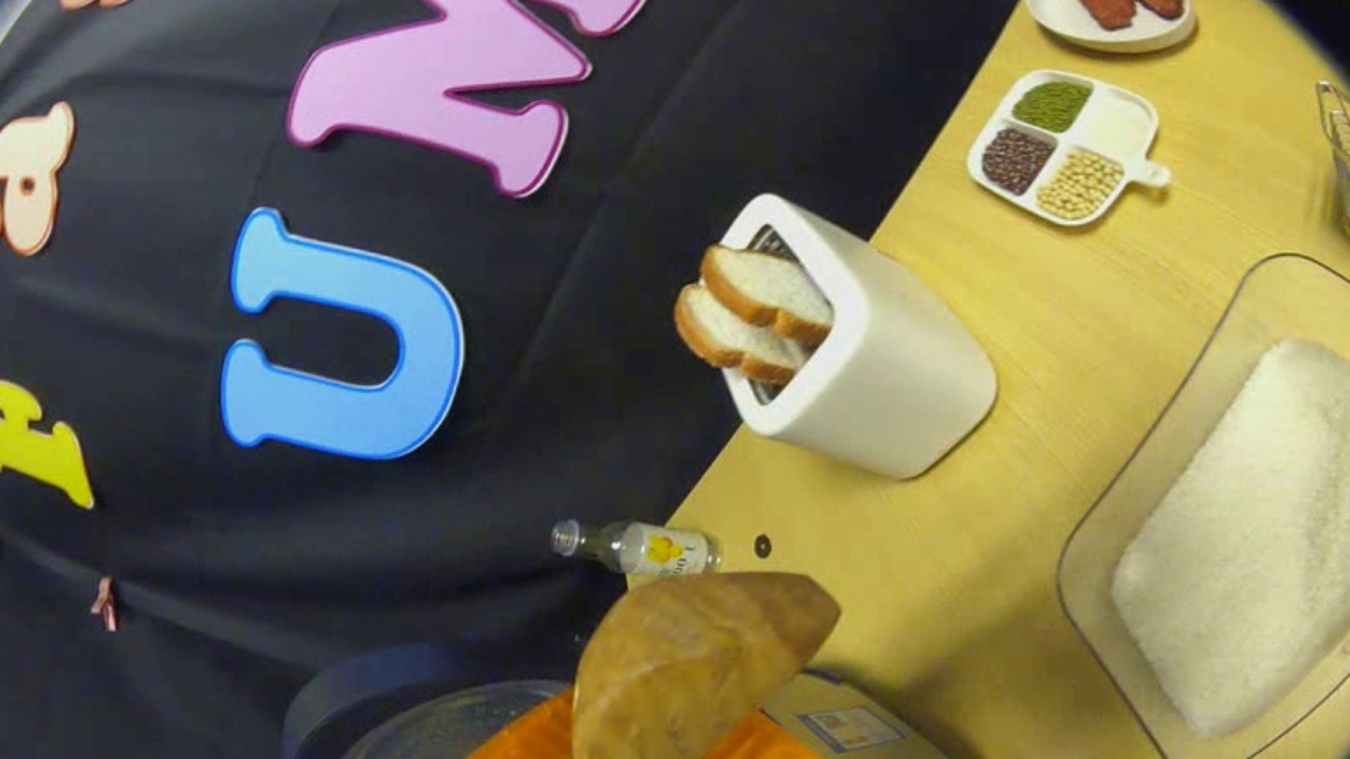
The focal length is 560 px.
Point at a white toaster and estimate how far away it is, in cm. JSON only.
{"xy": [891, 367], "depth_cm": 29.6}
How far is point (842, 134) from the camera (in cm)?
51.3
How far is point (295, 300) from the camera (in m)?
0.545
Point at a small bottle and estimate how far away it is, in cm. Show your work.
Pixel: (642, 549)
Edges: (552, 546), (715, 551)
Size in the image = √((715 − 552)² + (551 − 546)²) = 163 px
Physical size ≈ 17.6 cm
Depth = focal length × physical size / size in the image = 560 × 17.6 / 163 = 60.5 cm
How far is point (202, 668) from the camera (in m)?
0.636
